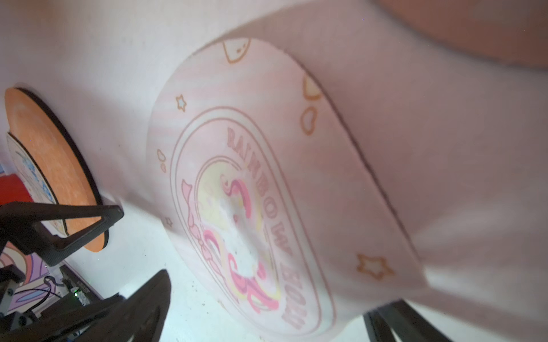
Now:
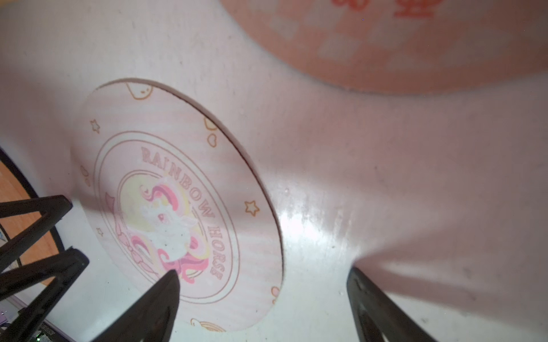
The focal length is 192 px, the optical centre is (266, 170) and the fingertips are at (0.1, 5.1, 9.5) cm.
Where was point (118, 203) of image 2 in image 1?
[195, 192]
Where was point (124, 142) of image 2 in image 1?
[211, 121]
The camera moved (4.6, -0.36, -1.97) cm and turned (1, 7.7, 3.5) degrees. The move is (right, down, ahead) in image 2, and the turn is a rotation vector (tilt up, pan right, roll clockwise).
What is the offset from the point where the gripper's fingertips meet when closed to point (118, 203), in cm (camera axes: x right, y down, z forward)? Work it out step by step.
Match in image 1: (195, 192)
Lens distortion: small
With the camera's turn undone = (195, 192) rotated by (-1, -7.7, -3.5) degrees = (165, 202)
Parallax in x = 165 - 118 = 47 px
Pixels from centre = 165 - 266 = -101 px
Depth = (focal length * move right - pixels from centre * move ahead) / parallax = (192 * 4.6 - (-101) * (-1.97)) / 47 = (883.2 - 198.97) / 47 = 684.23 / 47 = 14.6 cm
Right of the camera = (x - centre x) * depth / focal length = (118 - 266) * 14.6 / 192 = -11.3 cm
Down from the camera = (y - centre y) * depth / focal length = (203 - 170) * 14.6 / 192 = 2.5 cm
From the fingertips = (right, down, depth) - fingertips = (-11.3, 2.5, 14.6) - (0.1, 5.1, 9.5) = (-11.4, -2.6, 5.1) cm
Between the fingers? no
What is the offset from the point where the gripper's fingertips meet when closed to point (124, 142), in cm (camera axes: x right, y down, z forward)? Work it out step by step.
Match in image 1: (211, 121)
Lens distortion: small
With the camera's turn undone = (211, 121) rotated by (-1, -7.7, -3.5) degrees = (179, 127)
Parallax in x = 179 - 124 = 55 px
Pixels from centre = 179 - 266 = -87 px
Depth = (focal length * move right - pixels from centre * move ahead) / parallax = (192 * 4.6 - (-87) * (-1.97)) / 55 = (883.2 - 171.39) / 55 = 711.81 / 55 = 12.9 cm
Right of the camera = (x - centre x) * depth / focal length = (124 - 266) * 12.9 / 192 = -9.5 cm
Down from the camera = (y - centre y) * depth / focal length = (142 - 170) * 12.9 / 192 = -1.9 cm
From the fingertips = (right, down, depth) - fingertips = (-9.5, -1.9, 12.9) - (0.1, 5.1, 9.5) = (-9.6, -7.0, 3.4) cm
Between the fingers? no
